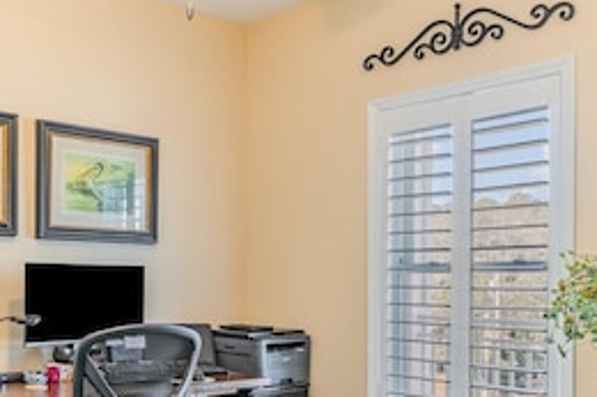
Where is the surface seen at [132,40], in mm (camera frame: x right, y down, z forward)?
(-912, -840, 3968)

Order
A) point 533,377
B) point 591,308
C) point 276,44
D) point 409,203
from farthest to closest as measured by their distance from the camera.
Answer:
1. point 276,44
2. point 409,203
3. point 533,377
4. point 591,308

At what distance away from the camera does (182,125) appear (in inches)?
164

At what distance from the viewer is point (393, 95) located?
12.4 feet

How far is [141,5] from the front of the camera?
4.03 m

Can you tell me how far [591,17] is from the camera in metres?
3.16

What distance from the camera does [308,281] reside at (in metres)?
4.06

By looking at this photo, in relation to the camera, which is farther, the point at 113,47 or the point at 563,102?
the point at 113,47

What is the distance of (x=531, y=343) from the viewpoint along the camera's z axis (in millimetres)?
3145

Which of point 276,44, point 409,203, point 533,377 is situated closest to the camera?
point 533,377

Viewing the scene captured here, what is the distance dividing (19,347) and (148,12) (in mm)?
1960

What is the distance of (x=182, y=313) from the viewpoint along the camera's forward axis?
4022 millimetres

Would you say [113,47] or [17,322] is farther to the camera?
[113,47]

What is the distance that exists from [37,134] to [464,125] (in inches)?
79.9

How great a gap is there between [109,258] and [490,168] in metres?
1.93

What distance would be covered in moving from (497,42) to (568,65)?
0.36 metres

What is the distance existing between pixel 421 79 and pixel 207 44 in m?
1.36

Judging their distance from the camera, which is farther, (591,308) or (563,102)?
(563,102)

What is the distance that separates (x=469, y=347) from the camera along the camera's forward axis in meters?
3.35

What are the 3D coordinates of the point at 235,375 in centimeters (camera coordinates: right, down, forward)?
(-33, 92, 361)

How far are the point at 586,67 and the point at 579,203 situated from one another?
0.54m

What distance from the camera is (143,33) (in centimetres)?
403

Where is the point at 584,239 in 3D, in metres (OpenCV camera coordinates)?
(1.14, 0.18, 3.04)
